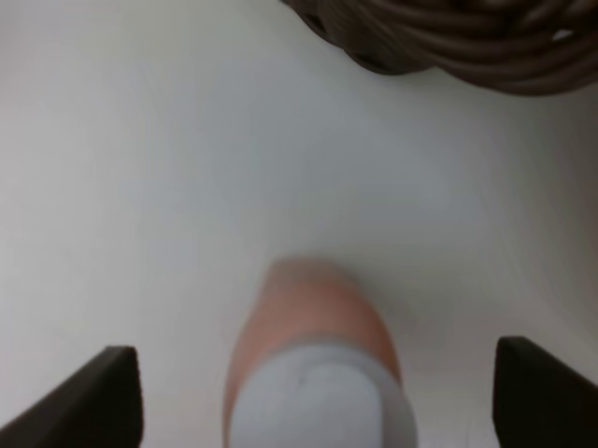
(1) Which one is closer to the lens, the spot at pixel (478,343) or the spot at pixel (30,128), in this image? Answer in JSON.
Solution: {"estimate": "spot at pixel (30,128)"}
(2) I want the one farther from the camera, the spot at pixel (61,323) or the spot at pixel (130,413). Answer in JSON.
Solution: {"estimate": "spot at pixel (61,323)"}
(3) What's the camera depth reading for the spot at pixel (329,57), in mm? Roughly is fine. Answer in JSON.
Solution: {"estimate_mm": 202}
